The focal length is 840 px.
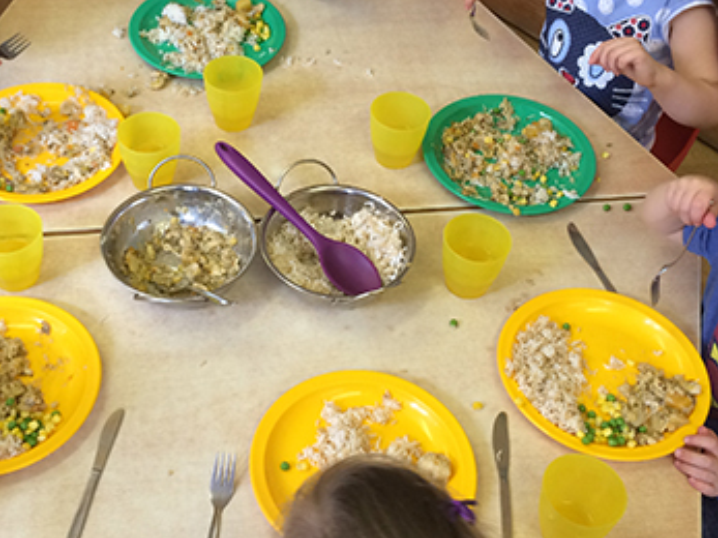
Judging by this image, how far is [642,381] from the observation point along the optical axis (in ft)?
4.23

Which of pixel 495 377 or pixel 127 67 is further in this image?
pixel 127 67

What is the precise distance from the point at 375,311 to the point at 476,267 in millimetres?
172

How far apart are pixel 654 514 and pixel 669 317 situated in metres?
0.36

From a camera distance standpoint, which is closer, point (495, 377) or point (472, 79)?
point (495, 377)

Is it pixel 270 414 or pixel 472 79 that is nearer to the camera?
pixel 270 414

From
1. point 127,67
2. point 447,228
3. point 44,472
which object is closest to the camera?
point 44,472

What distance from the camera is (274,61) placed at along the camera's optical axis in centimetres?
171

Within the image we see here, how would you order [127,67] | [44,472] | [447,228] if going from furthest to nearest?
[127,67], [447,228], [44,472]

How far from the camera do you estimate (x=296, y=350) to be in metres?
1.26

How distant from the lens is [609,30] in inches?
76.9

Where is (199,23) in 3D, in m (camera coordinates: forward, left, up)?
(1.72, 0.33, 0.51)

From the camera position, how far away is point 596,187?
1575 mm

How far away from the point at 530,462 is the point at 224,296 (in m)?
0.51

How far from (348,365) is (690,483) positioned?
493 mm

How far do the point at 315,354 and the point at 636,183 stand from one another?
28.6 inches

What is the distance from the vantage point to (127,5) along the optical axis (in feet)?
5.80

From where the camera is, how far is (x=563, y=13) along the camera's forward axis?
2.05m

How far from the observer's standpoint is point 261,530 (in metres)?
1.07

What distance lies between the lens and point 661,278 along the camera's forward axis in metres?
1.45

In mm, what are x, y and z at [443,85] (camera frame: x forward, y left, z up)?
(1702, -171, 373)

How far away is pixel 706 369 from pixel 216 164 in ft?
2.87

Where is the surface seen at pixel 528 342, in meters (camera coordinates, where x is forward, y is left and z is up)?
(1.30, -0.26, -0.11)
